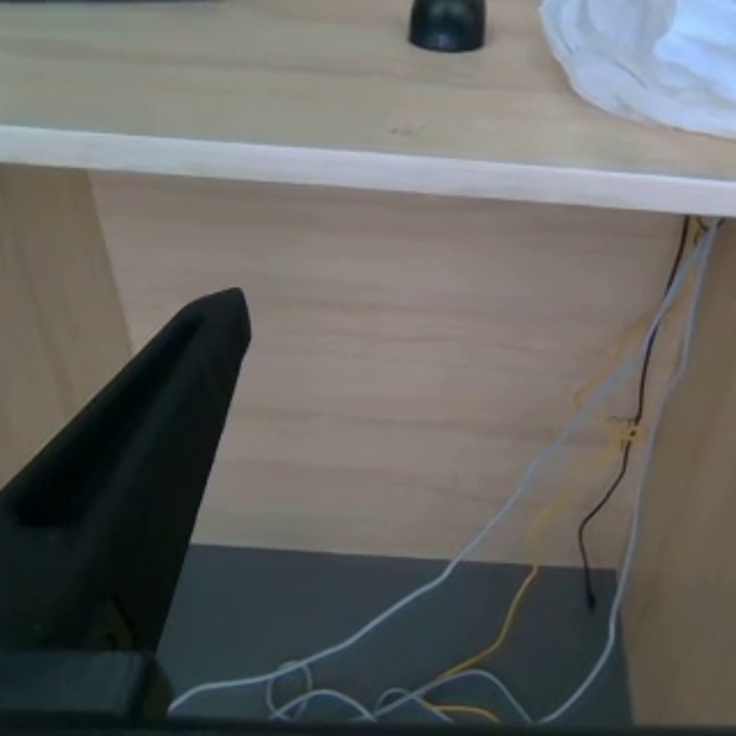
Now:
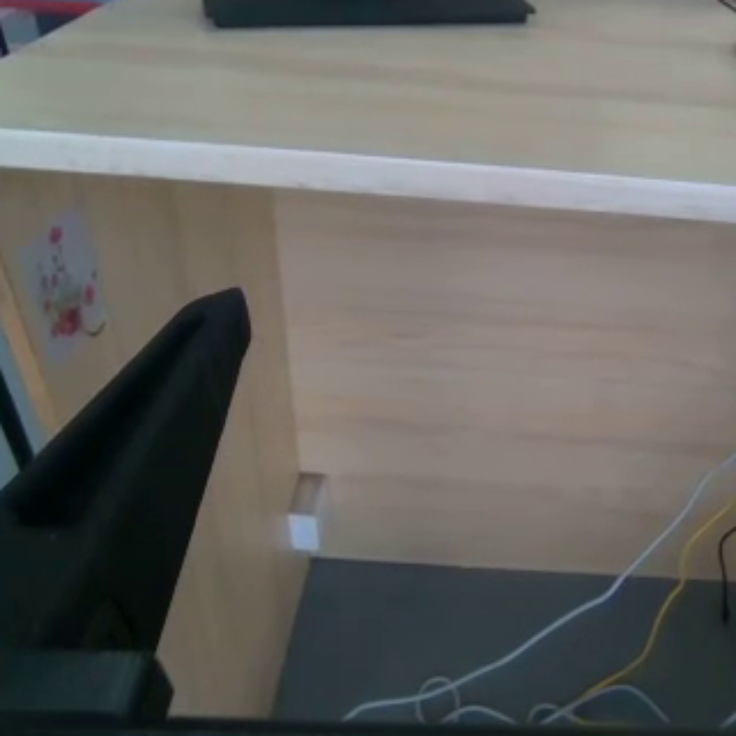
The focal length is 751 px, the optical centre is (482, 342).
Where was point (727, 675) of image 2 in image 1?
[580, 660]
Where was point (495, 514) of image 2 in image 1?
[356, 496]
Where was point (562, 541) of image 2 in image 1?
[427, 525]
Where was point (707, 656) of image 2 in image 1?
[561, 642]
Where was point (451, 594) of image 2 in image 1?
[315, 575]
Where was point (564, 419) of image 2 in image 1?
[407, 402]
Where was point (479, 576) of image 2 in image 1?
[345, 558]
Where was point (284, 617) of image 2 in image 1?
hidden
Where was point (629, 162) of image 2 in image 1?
[171, 121]
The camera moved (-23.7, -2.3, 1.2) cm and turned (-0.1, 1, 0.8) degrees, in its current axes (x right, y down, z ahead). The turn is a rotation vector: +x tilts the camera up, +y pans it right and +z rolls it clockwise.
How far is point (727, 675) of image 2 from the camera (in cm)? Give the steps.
Match in image 1: (580, 660)
Lens distortion: small
Corrected for the turn = (580, 660) rotated by (0.1, -1, -0.8) degrees = (571, 656)
Disparity in x = 571 - 727 = -156 px
Pixels from centre = 571 - 482 = 89 px
Depth = (focal length * move right - pixels from centre * move ahead) / disparity = (751 * (-23.7) - 89 * 1.2) / (-156) = (-17798.7 - 106.8) / (-156) = -17905.5 / (-156) = 114.8 cm
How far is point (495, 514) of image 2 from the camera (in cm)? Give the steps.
Match in image 1: (356, 496)
Lens distortion: small
Corrected for the turn = (356, 496) rotated by (0.1, -1, -0.8) degrees = (345, 497)
Disparity in x = 345 - 495 = -150 px
Pixels from centre = 345 - 482 = -137 px
Depth = (focal length * move right - pixels from centre * move ahead) / disparity = (751 * (-23.7) - (-137) * 1.2) / (-150) = (-17798.7 - (-164.4)) / (-150) = -17634.3 / (-150) = 117.6 cm
